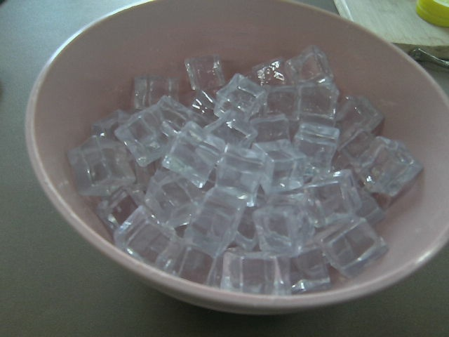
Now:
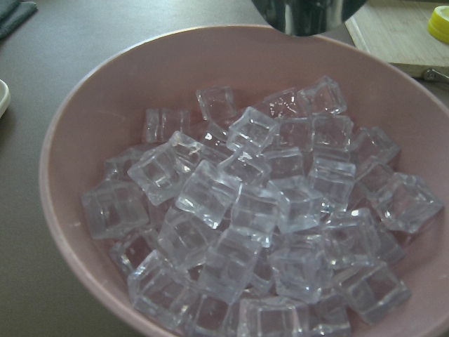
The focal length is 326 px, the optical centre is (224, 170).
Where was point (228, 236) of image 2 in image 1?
[213, 193]
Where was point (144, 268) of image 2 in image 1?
[129, 223]
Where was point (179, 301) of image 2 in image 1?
[164, 255]
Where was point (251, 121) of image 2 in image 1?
[239, 87]
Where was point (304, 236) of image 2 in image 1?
[287, 195]
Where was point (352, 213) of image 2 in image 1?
[335, 174]
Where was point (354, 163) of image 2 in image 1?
[338, 128]
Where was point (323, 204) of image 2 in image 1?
[307, 167]
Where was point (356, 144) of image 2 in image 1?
[341, 114]
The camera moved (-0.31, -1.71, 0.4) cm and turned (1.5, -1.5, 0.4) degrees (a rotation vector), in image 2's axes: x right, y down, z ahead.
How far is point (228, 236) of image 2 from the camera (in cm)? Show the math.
In image 1: (213, 193)
Lens distortion: small
Corrected for the turn = (213, 193) rotated by (-1.5, 1.5, -0.4) degrees = (222, 202)
Disparity in y = 202 − 236 = -34 px
Pixels from centre = 202 − 170 = 32 px
Depth = (focal length × move down − pixels from centre × move ahead) / disparity = (326 × (-1.71) − 32 × 0.4) / (-34) = (-557.46 − 12.8) / (-34) = -570.26 / (-34) = 16.8 cm
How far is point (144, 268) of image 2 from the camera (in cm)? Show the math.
In image 1: (129, 223)
Lens distortion: small
Corrected for the turn = (129, 223) rotated by (-1.5, 1.5, -0.4) degrees = (138, 232)
Disparity in y = 232 − 268 = -36 px
Pixels from centre = 232 − 170 = 62 px
Depth = (focal length × move down − pixels from centre × move ahead) / disparity = (326 × (-1.71) − 62 × 0.4) / (-36) = (-557.46 − 24.8) / (-36) = -582.26 / (-36) = 16.2 cm
